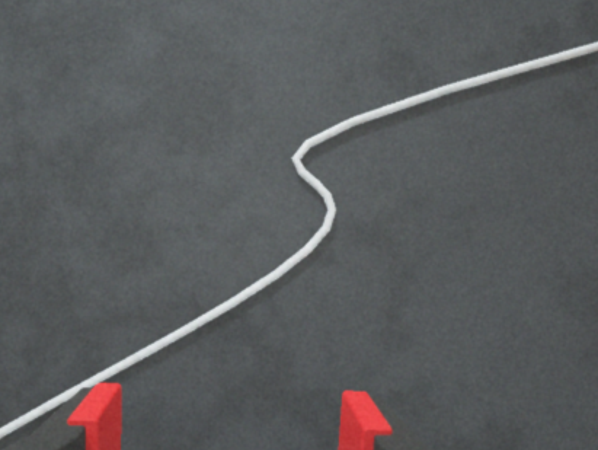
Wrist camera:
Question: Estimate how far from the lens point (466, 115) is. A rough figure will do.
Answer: Somewhere near 21 cm.

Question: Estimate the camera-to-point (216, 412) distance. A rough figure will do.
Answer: Close to 17 cm.

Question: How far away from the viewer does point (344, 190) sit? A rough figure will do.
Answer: It's about 20 cm away.

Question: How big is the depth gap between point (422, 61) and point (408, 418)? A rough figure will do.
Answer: About 3 cm further away.

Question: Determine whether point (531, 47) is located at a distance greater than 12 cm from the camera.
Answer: Yes.

